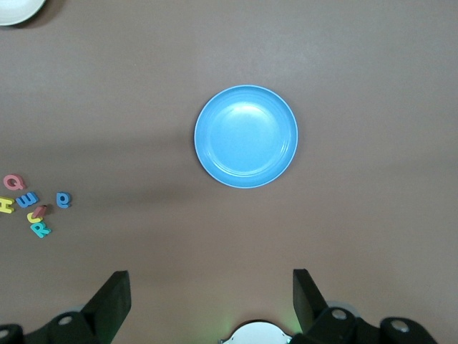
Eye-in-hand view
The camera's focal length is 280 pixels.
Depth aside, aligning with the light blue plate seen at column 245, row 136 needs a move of 4 cm right and 9 cm up.
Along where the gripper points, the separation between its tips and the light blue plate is 40 cm.
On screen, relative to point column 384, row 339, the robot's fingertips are higher.
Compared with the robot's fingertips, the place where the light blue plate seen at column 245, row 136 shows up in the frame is higher.
